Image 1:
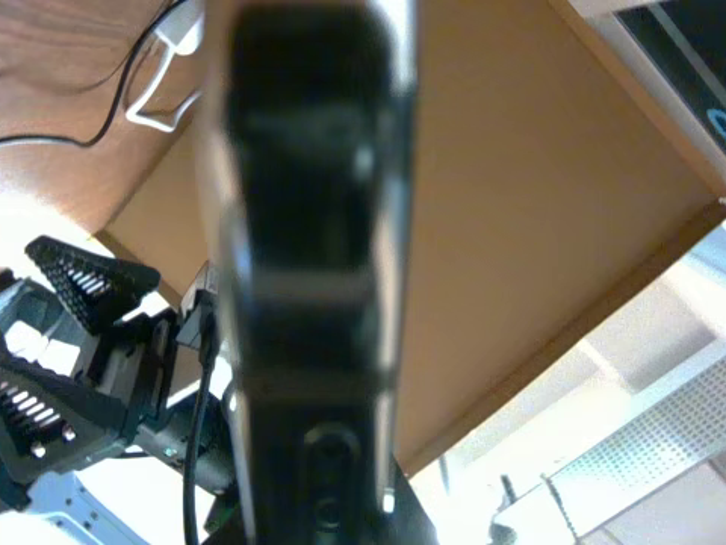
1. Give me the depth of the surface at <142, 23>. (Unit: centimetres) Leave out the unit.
38
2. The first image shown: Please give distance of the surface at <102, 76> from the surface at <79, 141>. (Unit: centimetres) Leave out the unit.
9
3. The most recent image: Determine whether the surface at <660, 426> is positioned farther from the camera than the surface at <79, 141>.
Yes.
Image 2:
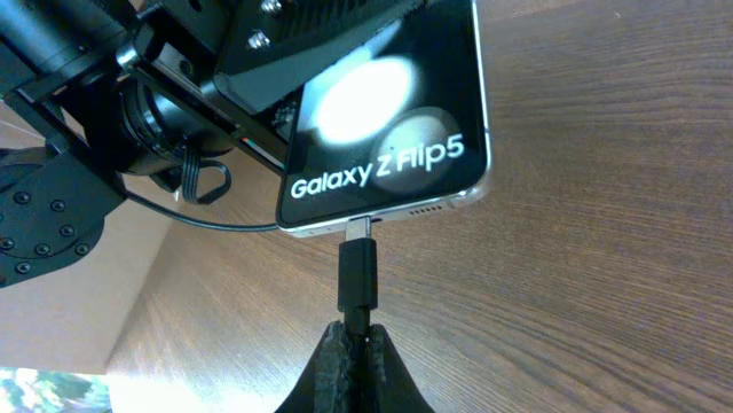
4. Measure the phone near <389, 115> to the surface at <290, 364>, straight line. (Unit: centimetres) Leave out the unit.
32
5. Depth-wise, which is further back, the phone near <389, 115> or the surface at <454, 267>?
surface at <454, 267>
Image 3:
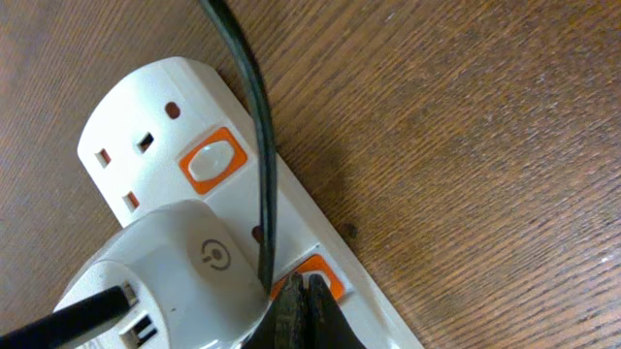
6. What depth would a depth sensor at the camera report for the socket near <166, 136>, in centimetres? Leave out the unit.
11
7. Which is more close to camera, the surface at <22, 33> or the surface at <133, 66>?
surface at <133, 66>
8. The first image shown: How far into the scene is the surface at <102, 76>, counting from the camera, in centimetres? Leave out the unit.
39
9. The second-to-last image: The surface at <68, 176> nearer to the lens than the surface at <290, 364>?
Yes.
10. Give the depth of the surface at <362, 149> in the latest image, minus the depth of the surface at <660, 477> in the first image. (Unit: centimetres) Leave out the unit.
-197
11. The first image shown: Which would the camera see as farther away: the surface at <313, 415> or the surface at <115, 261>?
surface at <115, 261>
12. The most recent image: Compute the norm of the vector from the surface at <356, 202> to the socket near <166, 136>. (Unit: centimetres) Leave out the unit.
7
